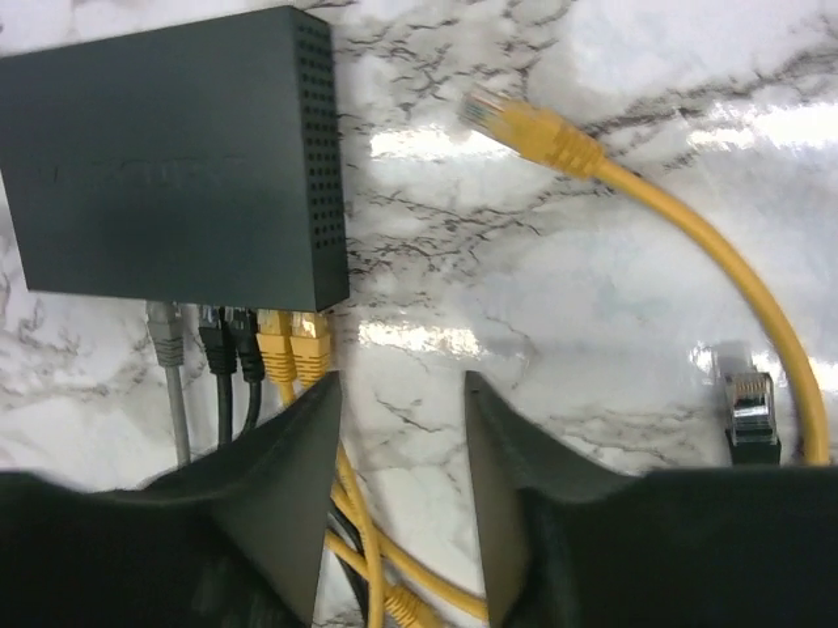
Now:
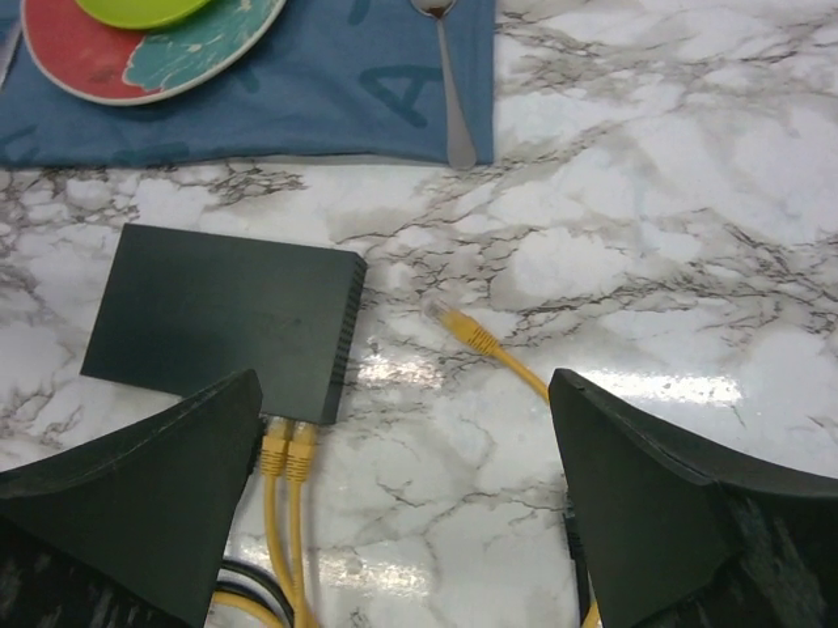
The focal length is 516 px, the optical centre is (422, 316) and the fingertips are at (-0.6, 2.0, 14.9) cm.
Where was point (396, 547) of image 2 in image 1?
[411, 477]
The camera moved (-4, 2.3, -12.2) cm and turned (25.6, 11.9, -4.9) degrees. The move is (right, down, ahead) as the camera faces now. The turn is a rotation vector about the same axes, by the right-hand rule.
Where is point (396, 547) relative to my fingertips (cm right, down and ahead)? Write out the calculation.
Same point in image 1: (411, 477)
Lens distortion: small
With the camera's turn undone = (411, 477) rotated by (-25.6, -11.9, 4.9) degrees = (248, 802)
Disparity in y = 802 - 547 = 255 px
Pixels from centre = 802 - 316 = 486 px
Depth = (focal length * move down - pixels from centre * move ahead) / disparity = (516 * 2.3 - 486 * (-12.2)) / 255 = (1186.8 - (-5929.2)) / 255 = 7116 / 255 = 27.9 cm
Right of the camera = (x - centre x) * depth / focal length = (396 - 422) * 27.9 / 516 = -1.4 cm
Down from the camera = (y - centre y) * depth / focal length = (547 - 316) * 27.9 / 516 = 12.5 cm
Offset = (right, down, depth) - fingertips = (-1.4, 12.5, 27.9) - (-0.6, 2.0, 14.9) = (-0.8, 10.5, 13.0) cm
Between the fingers? no
